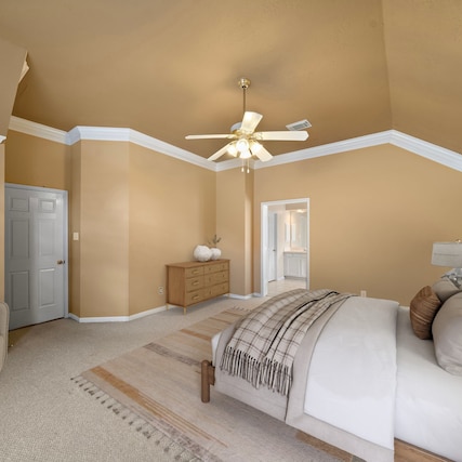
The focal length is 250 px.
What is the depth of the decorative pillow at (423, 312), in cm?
176.0
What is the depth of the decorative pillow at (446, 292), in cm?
199.7
